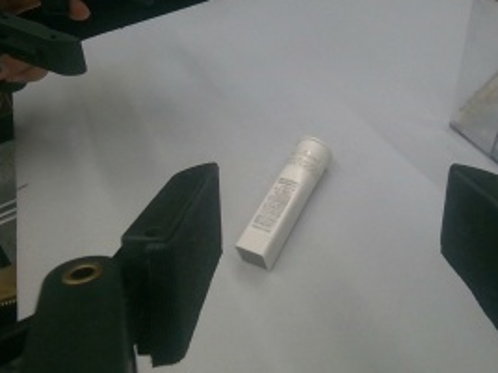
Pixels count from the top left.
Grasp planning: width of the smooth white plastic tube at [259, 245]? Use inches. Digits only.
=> 0.8
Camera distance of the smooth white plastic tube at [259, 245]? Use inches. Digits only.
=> 8.8
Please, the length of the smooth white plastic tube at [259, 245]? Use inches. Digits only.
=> 3.6
